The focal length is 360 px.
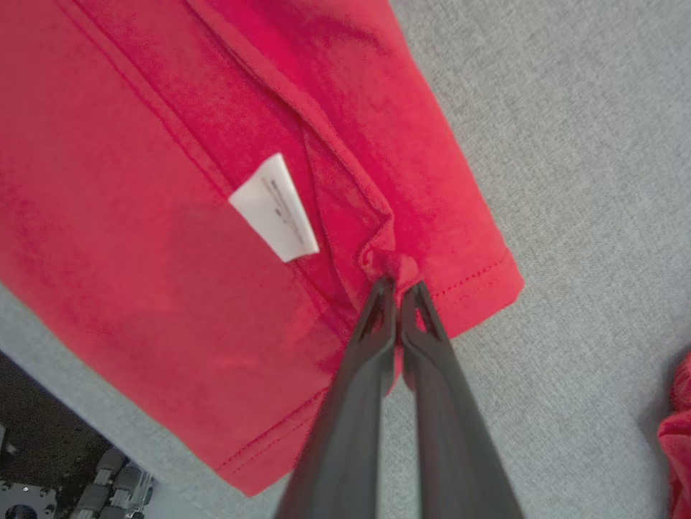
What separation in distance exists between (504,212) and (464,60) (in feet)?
0.19

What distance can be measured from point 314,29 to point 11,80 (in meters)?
0.09

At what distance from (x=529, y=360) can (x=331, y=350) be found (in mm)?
93

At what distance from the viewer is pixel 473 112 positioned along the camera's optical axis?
0.13 m

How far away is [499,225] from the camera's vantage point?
0.14m

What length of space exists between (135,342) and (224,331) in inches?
1.13

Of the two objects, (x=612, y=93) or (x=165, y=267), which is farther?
(x=612, y=93)

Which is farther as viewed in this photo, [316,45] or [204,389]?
[204,389]

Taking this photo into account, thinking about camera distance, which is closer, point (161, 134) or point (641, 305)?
point (161, 134)

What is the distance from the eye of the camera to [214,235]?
0.12 meters

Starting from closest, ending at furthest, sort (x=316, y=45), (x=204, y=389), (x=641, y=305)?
(x=316, y=45) → (x=204, y=389) → (x=641, y=305)

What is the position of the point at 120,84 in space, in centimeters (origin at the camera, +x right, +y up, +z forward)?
(-6.4, 5.0, 10.7)

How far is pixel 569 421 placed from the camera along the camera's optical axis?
6.46 inches

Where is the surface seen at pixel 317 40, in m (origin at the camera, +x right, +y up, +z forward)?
(-0.009, 0.067, 0.109)

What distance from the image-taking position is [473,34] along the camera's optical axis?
0.406ft

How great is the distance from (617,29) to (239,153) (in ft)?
0.53

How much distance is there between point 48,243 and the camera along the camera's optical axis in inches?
4.49

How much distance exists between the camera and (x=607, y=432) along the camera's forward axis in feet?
0.56

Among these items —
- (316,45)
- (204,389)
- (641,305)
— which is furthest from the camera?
(641,305)

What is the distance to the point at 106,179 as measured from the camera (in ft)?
0.36

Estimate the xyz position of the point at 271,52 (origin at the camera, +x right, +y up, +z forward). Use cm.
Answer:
(-2.3, 6.4, 11.1)

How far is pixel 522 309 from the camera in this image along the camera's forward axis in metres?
0.15

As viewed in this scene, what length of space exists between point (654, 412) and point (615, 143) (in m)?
0.15
